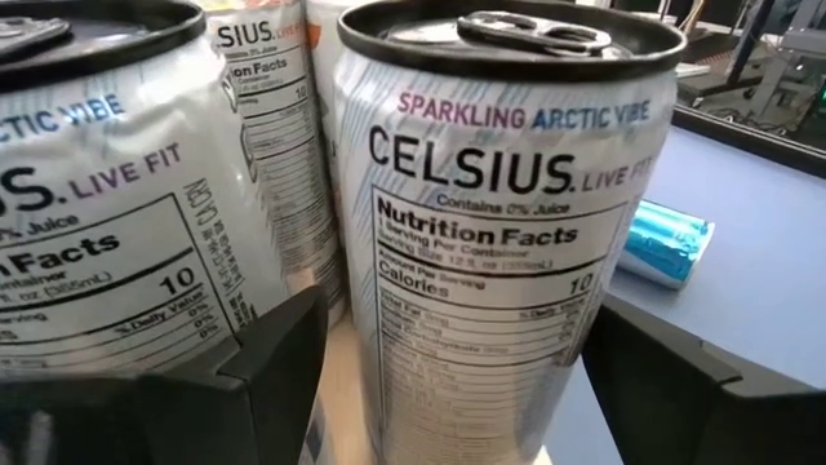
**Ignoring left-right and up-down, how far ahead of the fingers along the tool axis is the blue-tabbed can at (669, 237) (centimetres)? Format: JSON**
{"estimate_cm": 16.7}

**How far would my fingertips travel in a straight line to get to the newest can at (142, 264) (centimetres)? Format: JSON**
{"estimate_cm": 7.2}

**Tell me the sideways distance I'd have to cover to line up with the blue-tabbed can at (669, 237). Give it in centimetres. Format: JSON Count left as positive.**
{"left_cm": -15.8}

